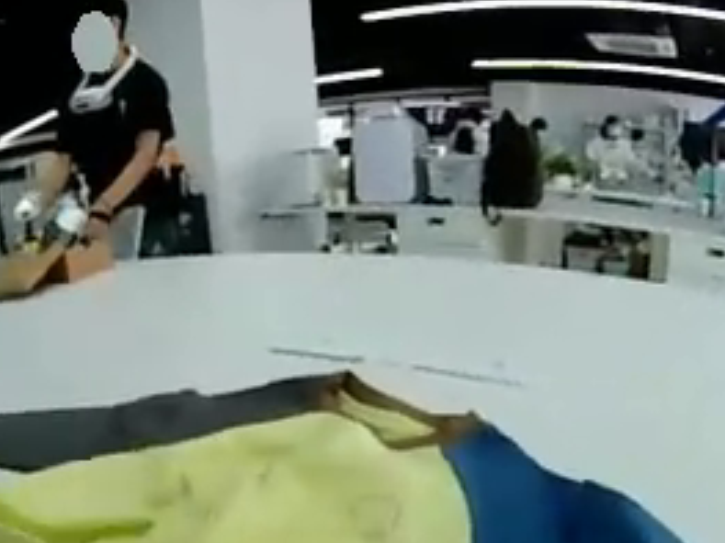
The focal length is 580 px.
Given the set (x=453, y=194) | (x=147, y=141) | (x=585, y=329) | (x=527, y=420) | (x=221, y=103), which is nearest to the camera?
(x=527, y=420)

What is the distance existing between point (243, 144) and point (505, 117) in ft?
4.687

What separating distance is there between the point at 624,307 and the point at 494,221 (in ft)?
5.498

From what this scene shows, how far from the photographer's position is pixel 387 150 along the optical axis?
264.7 centimetres

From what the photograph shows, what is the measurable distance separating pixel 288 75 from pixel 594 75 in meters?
4.154

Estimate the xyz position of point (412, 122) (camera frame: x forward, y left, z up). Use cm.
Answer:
(264.7, -22.6, 70.2)

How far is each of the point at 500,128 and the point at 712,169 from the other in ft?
12.444

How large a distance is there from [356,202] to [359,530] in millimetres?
2520

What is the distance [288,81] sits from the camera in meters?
3.441

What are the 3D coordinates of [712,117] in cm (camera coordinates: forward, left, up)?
(533.6, -361.6, 195.3)

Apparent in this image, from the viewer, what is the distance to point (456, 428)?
16.03 inches

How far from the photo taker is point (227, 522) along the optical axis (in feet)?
0.935

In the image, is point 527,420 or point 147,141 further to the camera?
point 147,141

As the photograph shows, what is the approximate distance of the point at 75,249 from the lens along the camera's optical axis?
1400mm

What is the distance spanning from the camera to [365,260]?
1.218 m

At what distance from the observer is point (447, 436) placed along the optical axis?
39.6 cm

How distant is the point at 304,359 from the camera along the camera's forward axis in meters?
0.615

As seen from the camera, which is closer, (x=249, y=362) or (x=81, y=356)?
(x=249, y=362)

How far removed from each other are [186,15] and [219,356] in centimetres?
285.2

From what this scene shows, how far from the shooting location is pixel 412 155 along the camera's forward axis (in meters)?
2.617

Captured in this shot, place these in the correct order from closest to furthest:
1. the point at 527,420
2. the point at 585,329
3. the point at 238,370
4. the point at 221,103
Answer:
the point at 527,420
the point at 238,370
the point at 585,329
the point at 221,103

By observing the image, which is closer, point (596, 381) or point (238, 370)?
point (596, 381)

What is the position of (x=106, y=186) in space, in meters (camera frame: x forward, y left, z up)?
(1.678, 0.765, 0.307)
